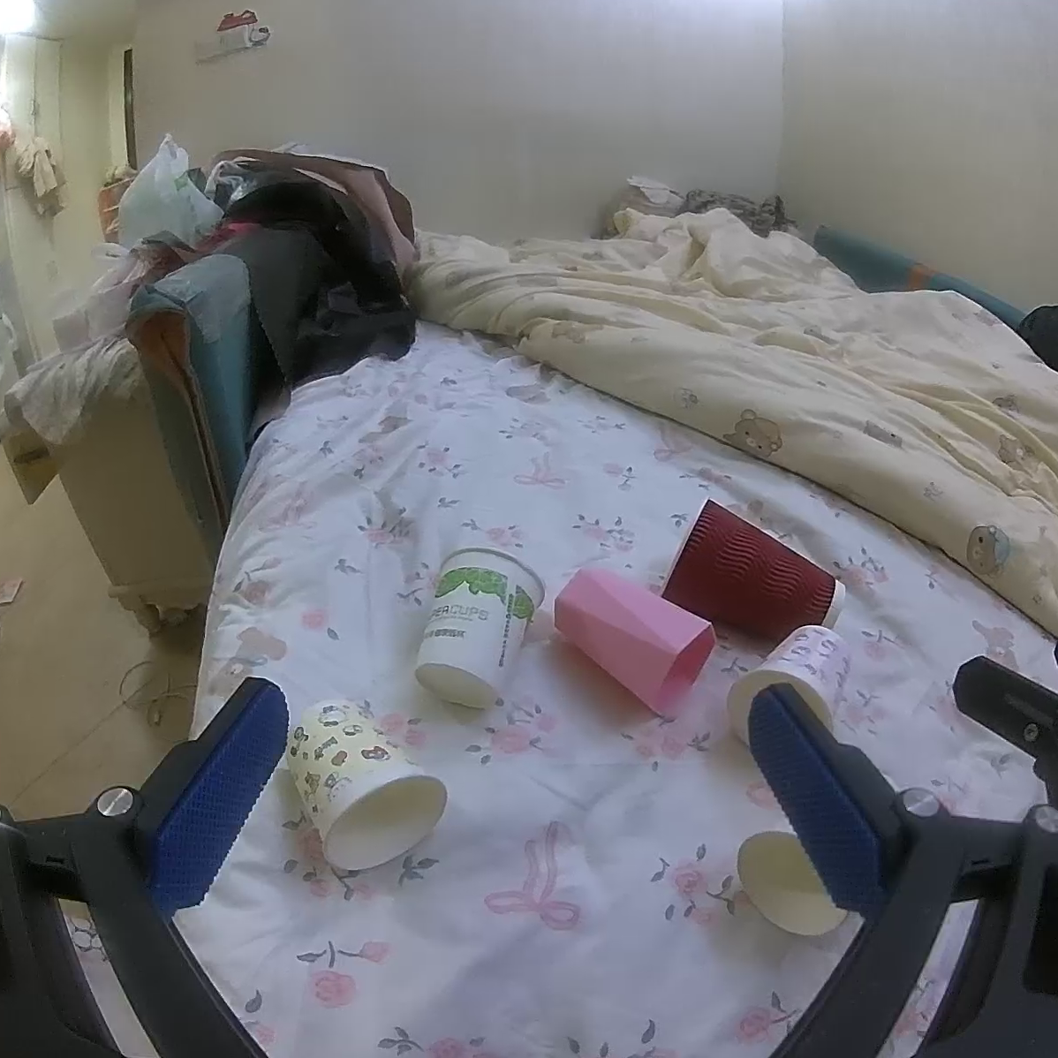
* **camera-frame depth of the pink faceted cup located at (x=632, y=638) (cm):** 31
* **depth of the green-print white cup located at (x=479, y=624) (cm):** 31
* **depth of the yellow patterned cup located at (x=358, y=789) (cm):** 21
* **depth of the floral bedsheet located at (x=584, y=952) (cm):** 20
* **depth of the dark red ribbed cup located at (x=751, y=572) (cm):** 35
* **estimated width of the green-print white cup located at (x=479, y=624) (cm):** 6
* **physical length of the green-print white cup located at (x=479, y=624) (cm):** 10
